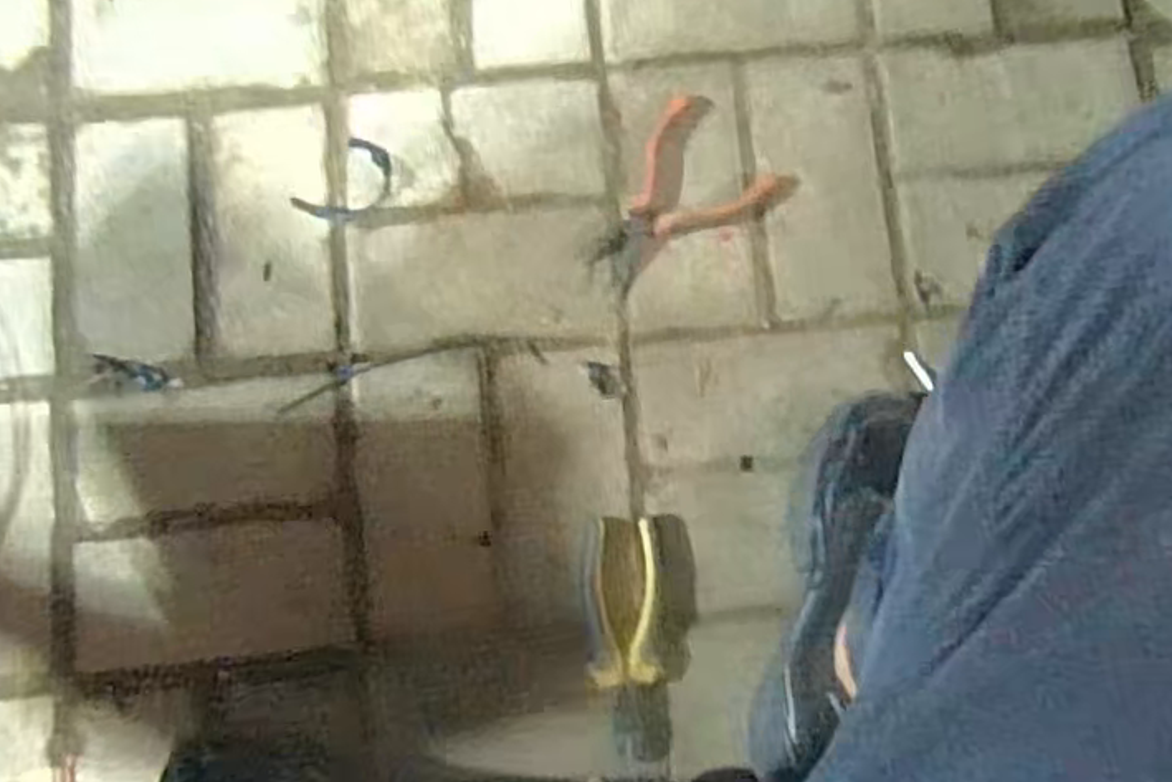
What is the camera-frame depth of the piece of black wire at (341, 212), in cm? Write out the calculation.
Opposite edges: (385, 148), (318, 220)
Actual size parallel to the image plane ≈ 7.1 cm
Size in the image = √((385 − 318)² + (220 − 148)²) = 98 px
Focal length ≈ 1020 px
Depth = focal length × actual size / size in the image = 1020 × 7.1 / 98 = 73.9 cm
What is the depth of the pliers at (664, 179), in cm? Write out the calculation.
Opposite edges: (588, 263), (796, 179)
Actual size parallel to the image plane ≈ 16.0 cm
Size in the image = √((796 − 588)² + (263 − 179)²) = 224 px
Depth = focal length × actual size / size in the image = 1020 × 16.0 / 224 = 72.9 cm
